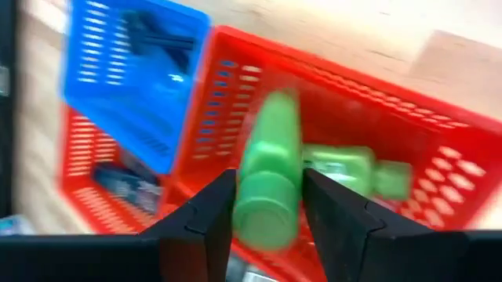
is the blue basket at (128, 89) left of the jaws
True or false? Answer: True
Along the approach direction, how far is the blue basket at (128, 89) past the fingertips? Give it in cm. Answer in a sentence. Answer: The forward offset of the blue basket at (128, 89) from the gripper's fingertips along the gripper's pointing direction is 17.4 centimeters.
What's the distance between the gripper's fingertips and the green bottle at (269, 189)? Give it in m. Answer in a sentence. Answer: The gap from the gripper tips to the green bottle at (269, 189) is around 0.027 meters.
